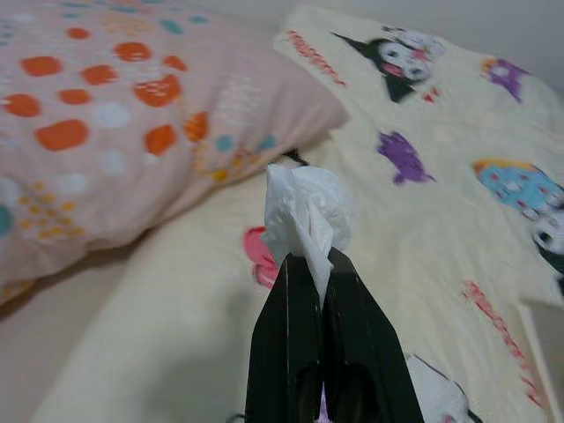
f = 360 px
est. distance the surface at x=503, y=56 to the crumpled white tissue at x=306, y=212 (inches):
39.4
farther one between the surface at x=155, y=61 and the crumpled white tissue at x=306, y=212:
surface at x=155, y=61
the surface at x=503, y=56 depth (from camera) (inches):
34.0
the surface at x=326, y=102 camera depth (inches):
17.2
the surface at x=121, y=110 / the surface at x=155, y=61 distance (inches):
3.0
